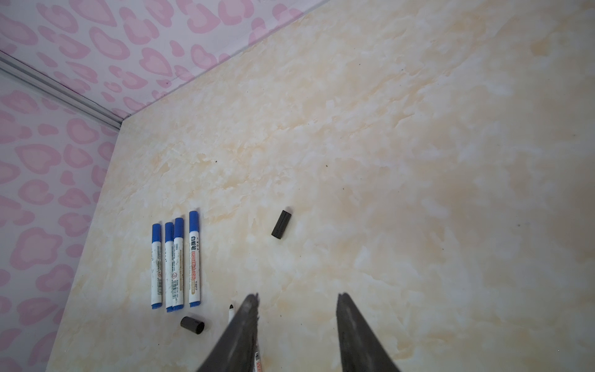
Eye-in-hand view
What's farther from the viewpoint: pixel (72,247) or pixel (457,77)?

Pixel (72,247).

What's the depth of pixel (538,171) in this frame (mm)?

Approx. 185 mm.

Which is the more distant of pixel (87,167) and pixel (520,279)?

Pixel (87,167).

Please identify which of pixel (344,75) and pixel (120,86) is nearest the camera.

Pixel (344,75).

